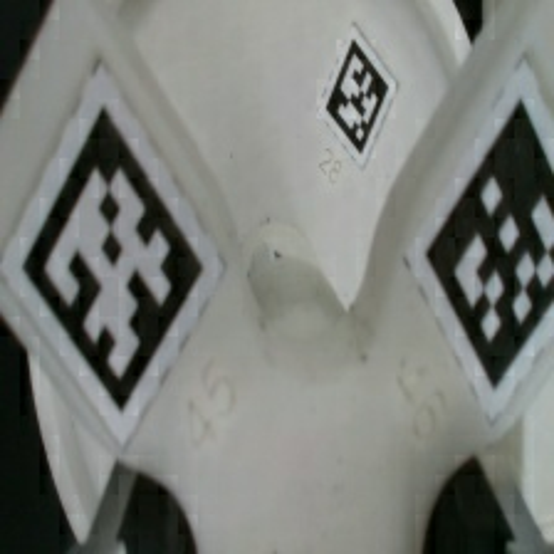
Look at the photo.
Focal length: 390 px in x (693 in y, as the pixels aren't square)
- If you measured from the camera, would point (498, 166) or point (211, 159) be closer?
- point (498, 166)
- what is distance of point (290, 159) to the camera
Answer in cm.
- 17.1 centimeters
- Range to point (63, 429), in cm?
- 16.5 centimeters
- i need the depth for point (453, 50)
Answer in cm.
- 16.1 centimeters
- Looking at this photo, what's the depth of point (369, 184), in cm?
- 17.5 centimeters
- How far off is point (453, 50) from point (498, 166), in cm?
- 11.5 centimeters
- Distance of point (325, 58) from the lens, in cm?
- 16.8 centimeters
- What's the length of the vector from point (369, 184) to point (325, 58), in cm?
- 3.7 centimeters
